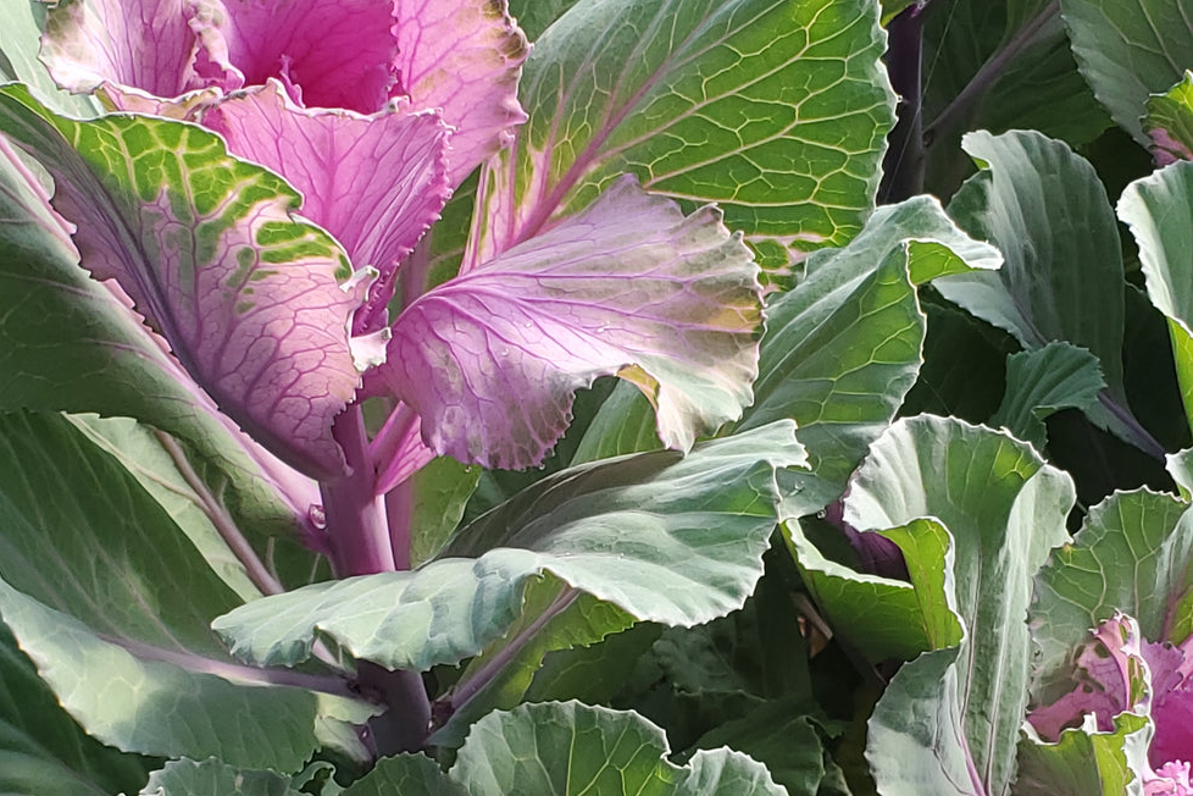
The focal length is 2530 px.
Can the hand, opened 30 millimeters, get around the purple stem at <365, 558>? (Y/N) Y
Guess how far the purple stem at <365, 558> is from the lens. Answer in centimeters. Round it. 66
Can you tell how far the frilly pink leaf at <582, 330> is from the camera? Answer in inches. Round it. 23
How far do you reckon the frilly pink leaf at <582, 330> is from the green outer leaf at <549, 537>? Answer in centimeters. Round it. 5
